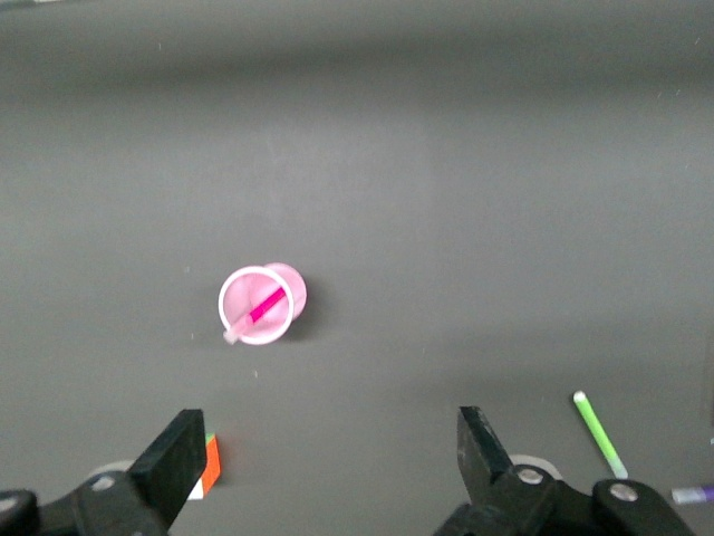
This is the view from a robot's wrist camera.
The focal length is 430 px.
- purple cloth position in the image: purple cloth not found
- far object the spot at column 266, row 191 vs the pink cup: the spot at column 266, row 191
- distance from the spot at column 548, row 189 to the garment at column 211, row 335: garment not visible
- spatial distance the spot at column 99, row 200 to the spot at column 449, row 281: 501 mm
